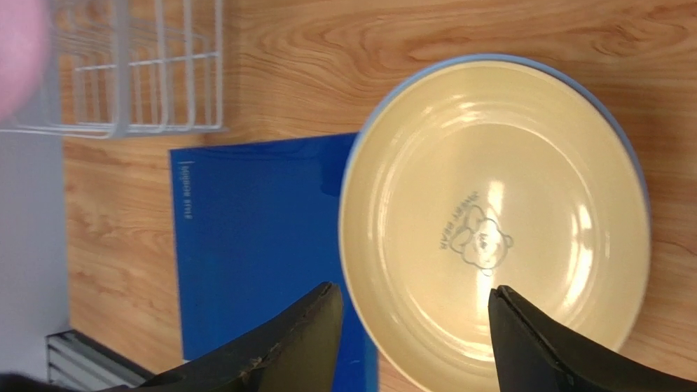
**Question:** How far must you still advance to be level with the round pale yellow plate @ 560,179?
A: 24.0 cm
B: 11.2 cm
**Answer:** B

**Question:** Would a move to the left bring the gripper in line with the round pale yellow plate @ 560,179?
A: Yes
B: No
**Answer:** B

